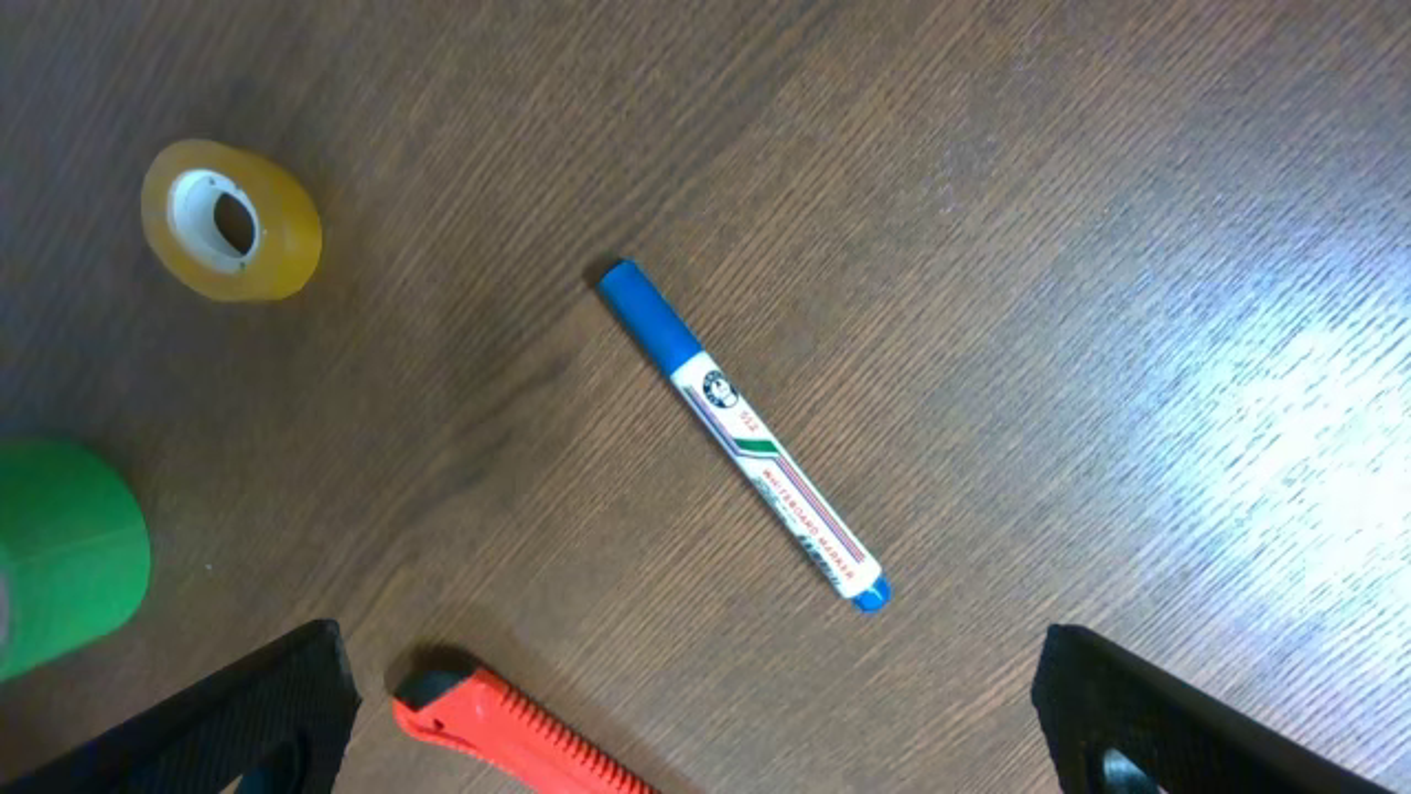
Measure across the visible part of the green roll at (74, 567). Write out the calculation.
Actual size ~ 7.8 cm
Opposite edges: (74, 446), (74, 647)
Apparent size = 647 - 446 = 201 px
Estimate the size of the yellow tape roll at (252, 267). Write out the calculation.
Actual size ~ 6.1 cm
Opposite edges: (143, 199), (318, 252)
Apparent size = sqrt((318 - 143)**2 + (252 - 199)**2) = 183 px
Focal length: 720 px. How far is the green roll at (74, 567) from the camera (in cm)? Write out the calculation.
Depth = focal length * actual size / apparent size = 720 * 7.8 / 201 = 27.9 cm
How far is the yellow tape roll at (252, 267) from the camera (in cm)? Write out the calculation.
Depth = focal length * actual size / apparent size = 720 * 6.1 / 183 = 24.0 cm
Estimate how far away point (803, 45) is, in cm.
22.5
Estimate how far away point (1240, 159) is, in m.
0.209
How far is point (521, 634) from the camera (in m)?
0.268
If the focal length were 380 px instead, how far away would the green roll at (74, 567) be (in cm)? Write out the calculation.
Depth = focal length * actual size / apparent size = 380 * 7.8 / 201 = 14.7 cm
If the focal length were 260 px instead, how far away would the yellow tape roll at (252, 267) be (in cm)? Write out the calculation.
Depth = focal length * actual size / apparent size = 260 * 6.1 / 183 = 8.7 cm
